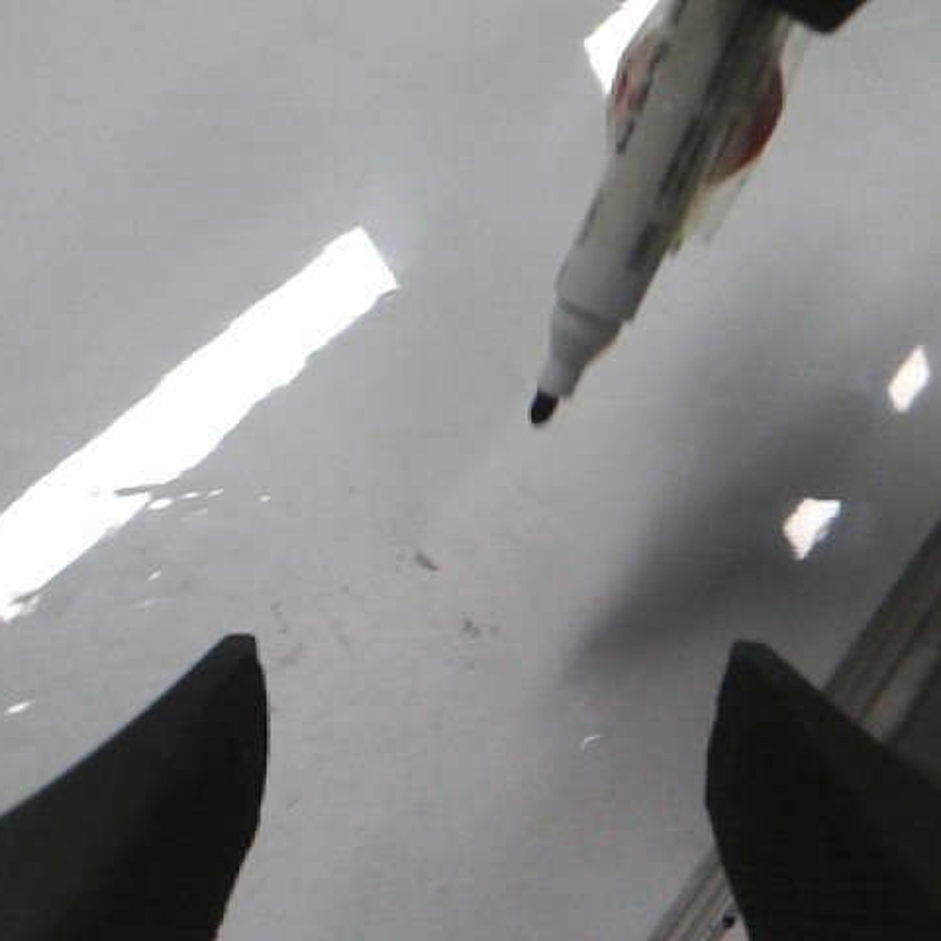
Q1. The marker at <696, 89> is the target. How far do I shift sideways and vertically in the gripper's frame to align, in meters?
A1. You'd move 0.033 m right and 0.069 m up.

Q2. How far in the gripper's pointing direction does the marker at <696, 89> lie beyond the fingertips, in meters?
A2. Roughly 0.062 m ahead of the tips.

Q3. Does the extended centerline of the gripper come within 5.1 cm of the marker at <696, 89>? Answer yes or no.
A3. No.

